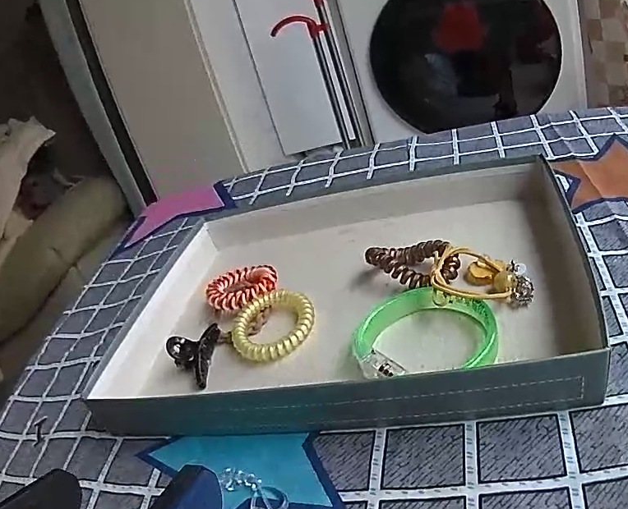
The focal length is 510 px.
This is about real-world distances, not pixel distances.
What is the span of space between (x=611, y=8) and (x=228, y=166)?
1.083 meters

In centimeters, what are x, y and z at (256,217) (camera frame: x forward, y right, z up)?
(43.1, -4.9, 3.2)

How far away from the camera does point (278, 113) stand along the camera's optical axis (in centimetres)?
142.1

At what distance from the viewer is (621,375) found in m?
0.201

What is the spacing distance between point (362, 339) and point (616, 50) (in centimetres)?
132.4

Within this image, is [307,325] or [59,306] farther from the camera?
[59,306]

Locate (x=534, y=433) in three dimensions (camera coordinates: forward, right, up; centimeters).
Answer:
(19.6, 9.5, -7.8)

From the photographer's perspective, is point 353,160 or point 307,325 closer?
point 307,325

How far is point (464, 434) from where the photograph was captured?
20.9 centimetres

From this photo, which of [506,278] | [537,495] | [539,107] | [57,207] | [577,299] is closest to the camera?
[537,495]

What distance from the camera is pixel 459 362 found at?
9.61 inches

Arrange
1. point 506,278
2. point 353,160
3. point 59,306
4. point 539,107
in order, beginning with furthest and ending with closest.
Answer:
point 539,107 > point 59,306 > point 353,160 > point 506,278

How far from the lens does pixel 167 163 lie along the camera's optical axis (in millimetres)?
1202

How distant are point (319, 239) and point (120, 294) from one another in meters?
0.212

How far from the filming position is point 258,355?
29.3 centimetres

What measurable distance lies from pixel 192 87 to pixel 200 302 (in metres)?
0.836

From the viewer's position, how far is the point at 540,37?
3.696ft

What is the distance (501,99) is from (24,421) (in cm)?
126.4

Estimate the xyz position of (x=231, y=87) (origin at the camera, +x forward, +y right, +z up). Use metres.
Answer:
(1.172, -0.212, 0.403)

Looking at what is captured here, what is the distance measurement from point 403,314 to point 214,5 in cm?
111.4

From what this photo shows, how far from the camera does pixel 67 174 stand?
126.4cm

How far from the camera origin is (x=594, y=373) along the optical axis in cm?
18.2

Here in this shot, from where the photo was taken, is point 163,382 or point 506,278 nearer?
point 506,278
